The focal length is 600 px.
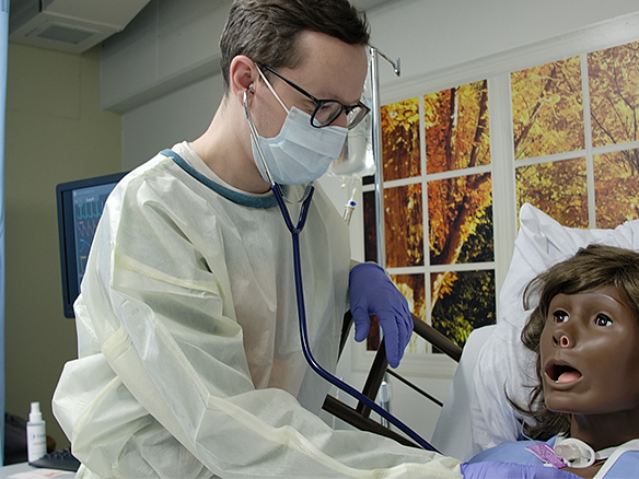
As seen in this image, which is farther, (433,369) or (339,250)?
(433,369)

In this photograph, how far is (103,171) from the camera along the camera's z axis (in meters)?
3.96

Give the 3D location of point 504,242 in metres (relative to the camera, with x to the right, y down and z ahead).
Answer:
(0.66, 0.01, 2.11)

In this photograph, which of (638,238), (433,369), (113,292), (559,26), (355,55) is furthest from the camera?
(433,369)

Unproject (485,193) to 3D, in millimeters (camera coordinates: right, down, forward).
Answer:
(607, -170, 2181)

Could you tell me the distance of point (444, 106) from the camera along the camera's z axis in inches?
91.5

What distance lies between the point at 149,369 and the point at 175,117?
2.99m

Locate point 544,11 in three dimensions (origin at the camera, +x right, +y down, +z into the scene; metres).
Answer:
(0.76, -0.77, 2.01)

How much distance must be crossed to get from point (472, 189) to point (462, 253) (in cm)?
24

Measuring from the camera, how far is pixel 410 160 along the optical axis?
2.45m

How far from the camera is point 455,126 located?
2.29 meters

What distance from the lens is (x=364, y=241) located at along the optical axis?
8.64ft

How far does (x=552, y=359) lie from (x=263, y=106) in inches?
26.7

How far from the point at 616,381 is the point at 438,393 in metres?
1.37

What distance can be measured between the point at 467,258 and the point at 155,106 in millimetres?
2408

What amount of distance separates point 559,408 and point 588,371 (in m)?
0.08

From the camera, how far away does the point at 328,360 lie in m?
1.33

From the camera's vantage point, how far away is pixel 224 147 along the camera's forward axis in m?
1.14

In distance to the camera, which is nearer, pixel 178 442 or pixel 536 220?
pixel 178 442

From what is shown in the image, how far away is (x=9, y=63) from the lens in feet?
11.8

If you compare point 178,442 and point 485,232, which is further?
point 485,232

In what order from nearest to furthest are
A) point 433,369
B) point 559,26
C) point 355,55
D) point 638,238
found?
point 355,55, point 638,238, point 559,26, point 433,369

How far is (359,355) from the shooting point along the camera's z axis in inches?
104
